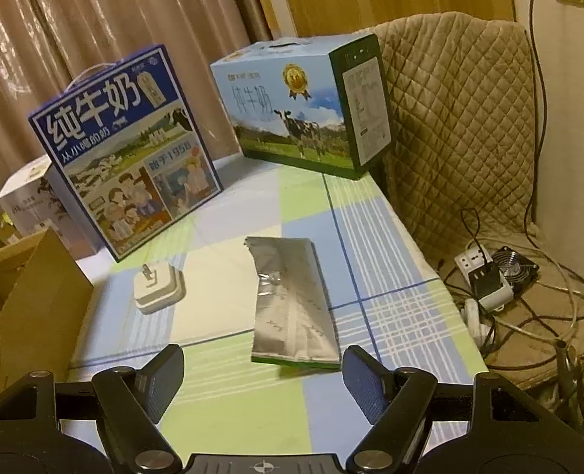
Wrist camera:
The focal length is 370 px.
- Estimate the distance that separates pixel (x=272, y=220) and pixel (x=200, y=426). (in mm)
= 313
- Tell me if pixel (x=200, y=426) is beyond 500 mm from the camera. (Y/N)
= N
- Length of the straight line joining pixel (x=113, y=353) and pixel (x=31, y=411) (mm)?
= 400
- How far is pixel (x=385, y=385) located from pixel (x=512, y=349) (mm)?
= 665
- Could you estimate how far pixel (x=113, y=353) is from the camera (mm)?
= 415
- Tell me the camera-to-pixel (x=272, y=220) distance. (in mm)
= 545
